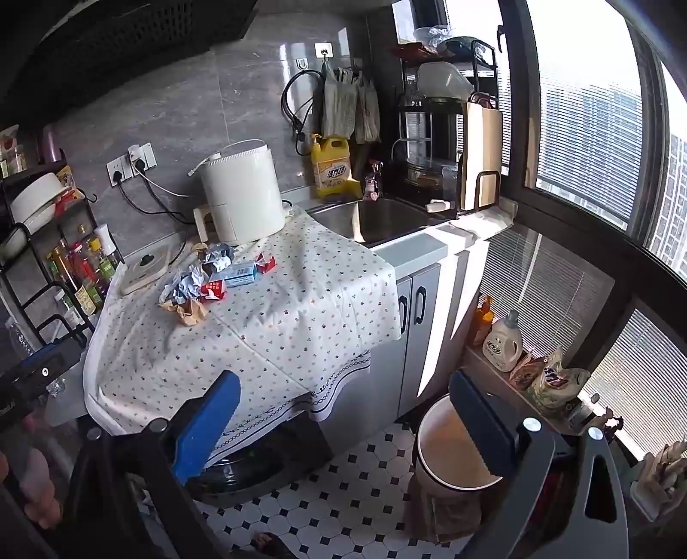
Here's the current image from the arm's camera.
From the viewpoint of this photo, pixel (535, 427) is 6.1 cm away.
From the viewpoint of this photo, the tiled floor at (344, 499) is 87.9 cm away.
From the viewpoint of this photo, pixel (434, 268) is 62.5 cm away.
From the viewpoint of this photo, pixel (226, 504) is 79.9 cm away.
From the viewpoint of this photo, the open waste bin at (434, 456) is 57.8 cm away.
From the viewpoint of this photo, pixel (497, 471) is 6.2 cm away.
